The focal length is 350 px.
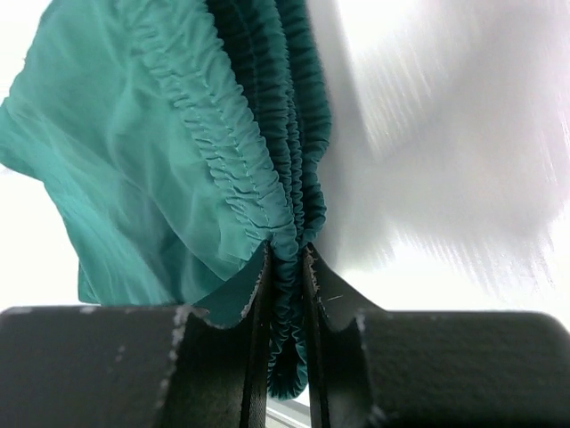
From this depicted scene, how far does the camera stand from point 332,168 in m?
0.176

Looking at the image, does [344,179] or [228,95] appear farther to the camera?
[344,179]

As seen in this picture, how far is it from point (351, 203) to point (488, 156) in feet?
0.224

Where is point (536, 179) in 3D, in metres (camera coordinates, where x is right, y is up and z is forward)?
(0.091, 0.015, 0.123)

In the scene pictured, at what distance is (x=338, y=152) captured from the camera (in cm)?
16.9

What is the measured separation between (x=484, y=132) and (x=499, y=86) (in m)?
0.016

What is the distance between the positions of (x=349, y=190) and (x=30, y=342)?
15.7cm

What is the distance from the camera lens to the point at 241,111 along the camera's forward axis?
12.2 centimetres

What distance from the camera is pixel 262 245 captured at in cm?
13.1

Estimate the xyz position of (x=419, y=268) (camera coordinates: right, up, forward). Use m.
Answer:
(0.068, -0.024, 0.174)

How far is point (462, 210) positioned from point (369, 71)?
69 mm

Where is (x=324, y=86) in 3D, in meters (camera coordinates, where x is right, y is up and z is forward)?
(0.018, 0.060, 0.153)

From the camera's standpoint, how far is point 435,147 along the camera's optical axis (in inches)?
5.45

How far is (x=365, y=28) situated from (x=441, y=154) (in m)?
0.057

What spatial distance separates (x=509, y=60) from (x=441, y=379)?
12.0 centimetres

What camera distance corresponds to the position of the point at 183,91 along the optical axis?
0.123 metres

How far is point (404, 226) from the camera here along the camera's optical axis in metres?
0.167

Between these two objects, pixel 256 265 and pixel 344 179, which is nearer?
pixel 256 265

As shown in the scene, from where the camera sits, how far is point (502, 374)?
31 mm

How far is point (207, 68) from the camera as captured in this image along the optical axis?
0.118 meters
